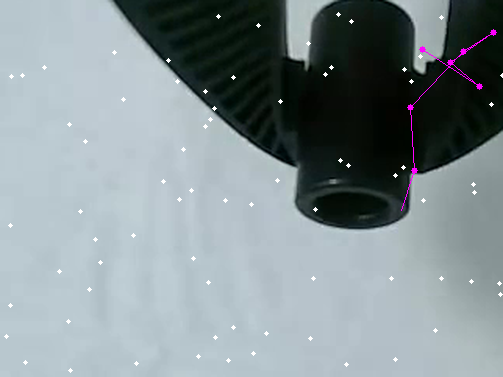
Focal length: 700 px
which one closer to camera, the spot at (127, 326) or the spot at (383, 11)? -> The spot at (383, 11) sits closer.
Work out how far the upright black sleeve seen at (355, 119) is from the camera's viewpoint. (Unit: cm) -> Estimated at 12.2 cm.
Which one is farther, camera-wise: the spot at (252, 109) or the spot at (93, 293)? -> Looks like the spot at (93, 293).
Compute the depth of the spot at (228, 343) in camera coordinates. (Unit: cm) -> Estimated at 17.2 cm.
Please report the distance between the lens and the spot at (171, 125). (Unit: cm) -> Looks like 17.8 cm.
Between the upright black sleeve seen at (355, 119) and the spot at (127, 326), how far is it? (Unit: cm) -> Roughly 8.8 cm in a straight line.
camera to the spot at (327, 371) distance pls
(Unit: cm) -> Around 16.5 cm.
